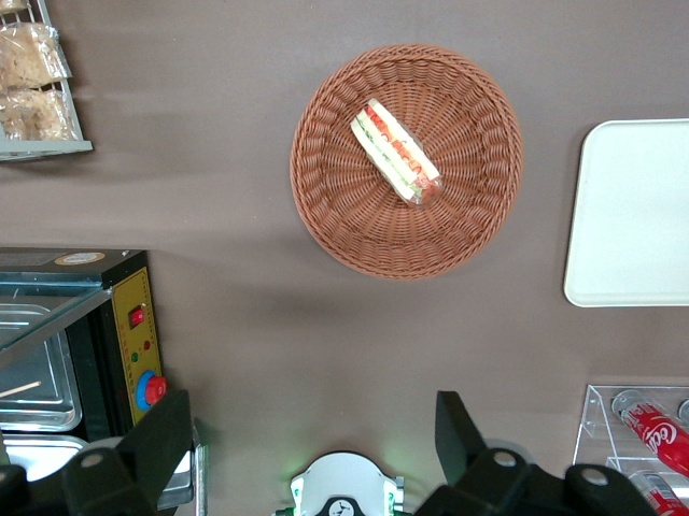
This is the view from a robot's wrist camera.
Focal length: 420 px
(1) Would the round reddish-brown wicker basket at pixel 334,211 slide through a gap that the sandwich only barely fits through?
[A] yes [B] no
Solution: [B] no
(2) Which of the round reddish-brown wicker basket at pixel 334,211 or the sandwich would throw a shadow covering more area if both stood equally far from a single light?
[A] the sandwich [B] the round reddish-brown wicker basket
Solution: [B] the round reddish-brown wicker basket
